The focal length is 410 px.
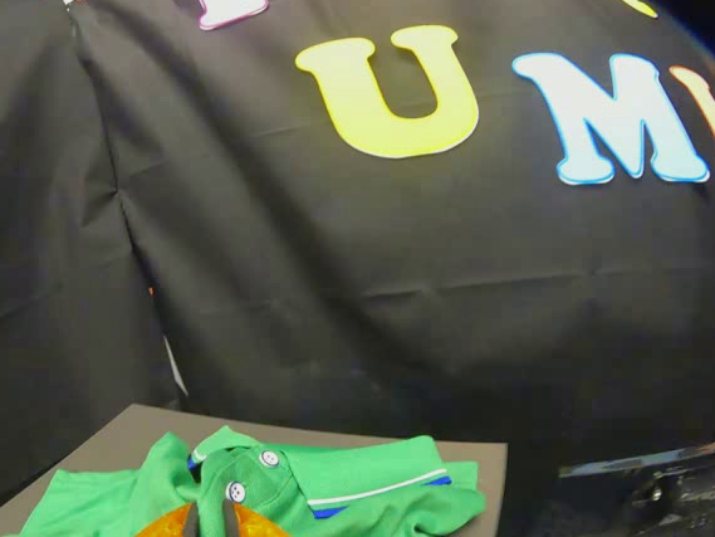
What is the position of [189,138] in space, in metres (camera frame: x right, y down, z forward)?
(-0.328, -0.330, 0.789)

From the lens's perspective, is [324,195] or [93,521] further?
[324,195]

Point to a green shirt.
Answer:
[373, 517]

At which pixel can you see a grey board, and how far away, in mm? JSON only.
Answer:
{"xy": [489, 474], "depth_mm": 255}

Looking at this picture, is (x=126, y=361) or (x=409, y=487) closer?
(x=409, y=487)

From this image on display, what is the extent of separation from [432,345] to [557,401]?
32.1 cm

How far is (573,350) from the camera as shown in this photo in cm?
74.5

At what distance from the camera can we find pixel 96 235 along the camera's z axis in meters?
0.728

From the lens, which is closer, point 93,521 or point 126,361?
point 93,521

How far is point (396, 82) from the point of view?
73.9 cm

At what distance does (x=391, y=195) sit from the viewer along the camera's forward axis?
2.598 ft

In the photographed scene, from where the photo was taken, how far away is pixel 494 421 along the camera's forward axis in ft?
2.728

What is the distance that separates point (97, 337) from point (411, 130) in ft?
2.583

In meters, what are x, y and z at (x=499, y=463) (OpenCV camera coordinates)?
(0.118, 0.153, 0.264)

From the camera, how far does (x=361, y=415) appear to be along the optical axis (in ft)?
2.990

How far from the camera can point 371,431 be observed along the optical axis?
917 mm

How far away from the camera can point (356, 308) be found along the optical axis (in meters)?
0.857

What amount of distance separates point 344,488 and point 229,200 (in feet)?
2.374

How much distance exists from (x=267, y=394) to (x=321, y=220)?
0.487 metres
